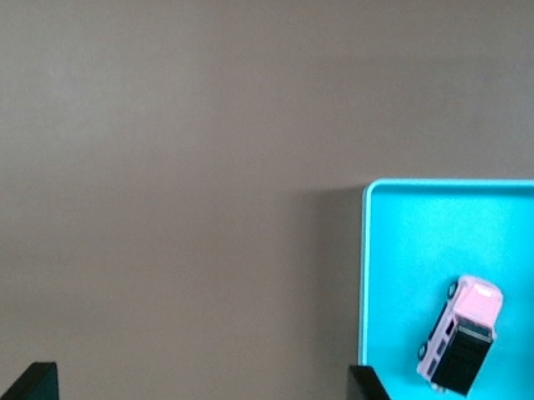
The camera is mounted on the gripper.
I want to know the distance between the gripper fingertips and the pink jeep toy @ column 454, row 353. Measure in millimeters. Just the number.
443
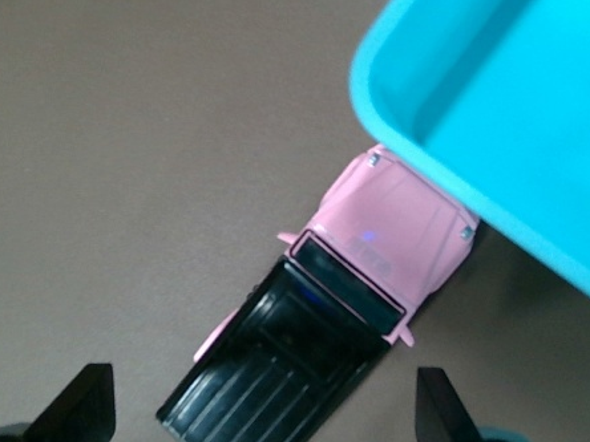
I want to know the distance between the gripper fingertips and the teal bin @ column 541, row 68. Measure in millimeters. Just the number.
141
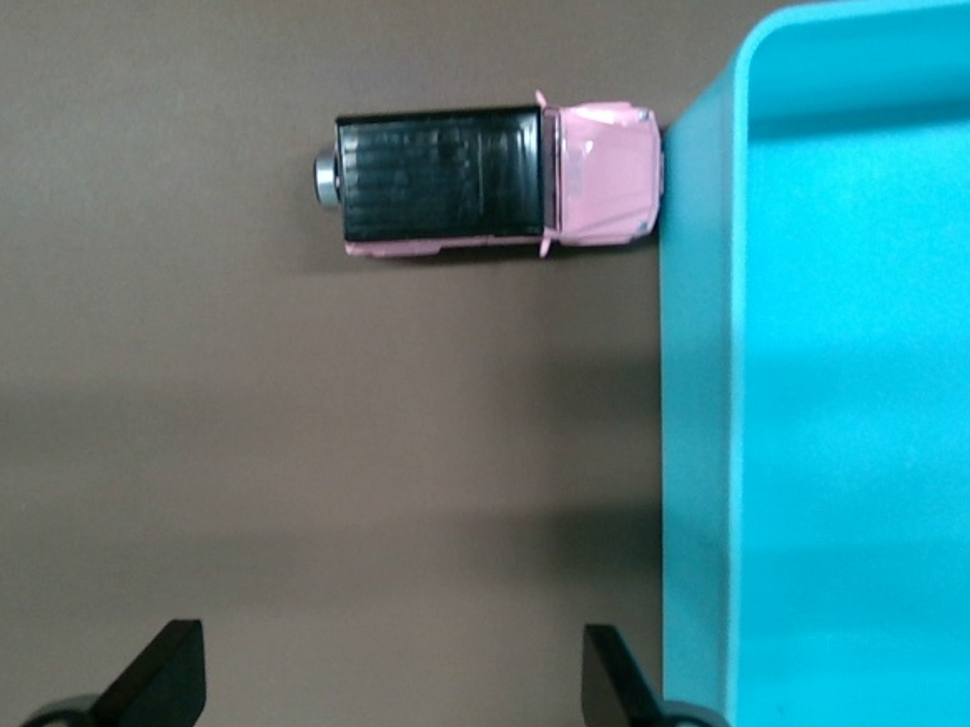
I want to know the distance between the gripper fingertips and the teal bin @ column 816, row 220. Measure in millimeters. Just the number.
233
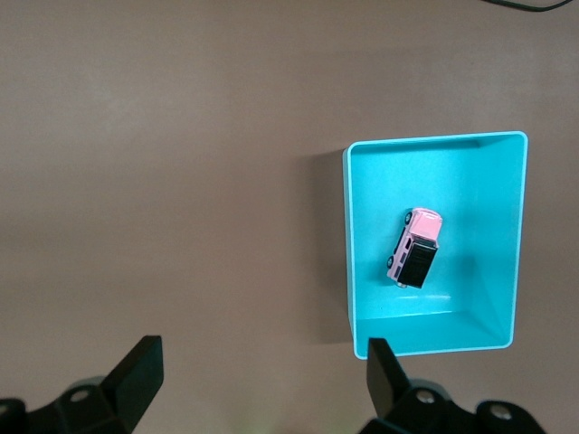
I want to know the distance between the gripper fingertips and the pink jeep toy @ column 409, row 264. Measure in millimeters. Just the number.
428
